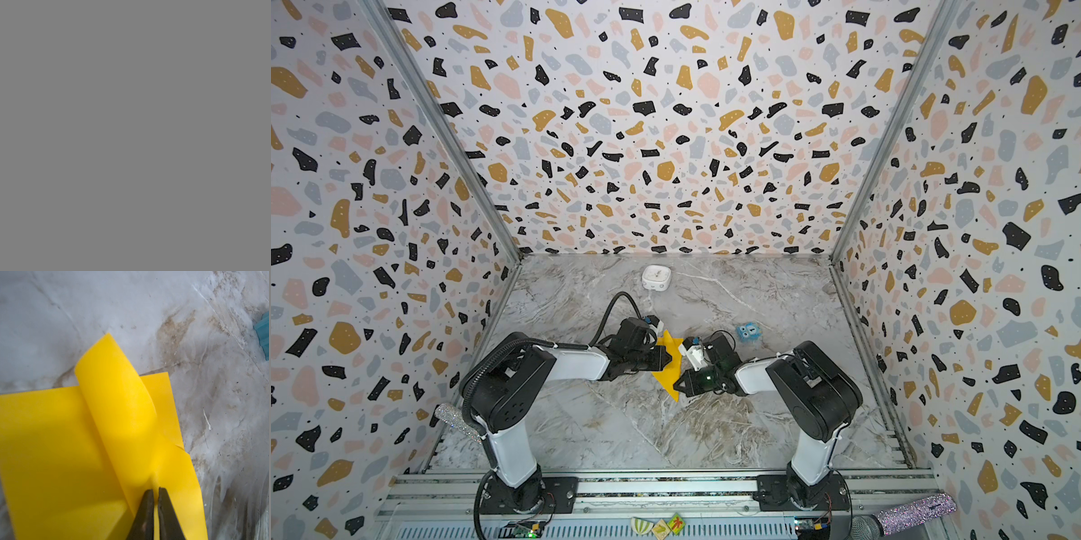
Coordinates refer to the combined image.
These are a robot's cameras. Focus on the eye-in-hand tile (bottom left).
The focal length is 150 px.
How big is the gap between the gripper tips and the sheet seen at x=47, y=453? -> ~2.5 in
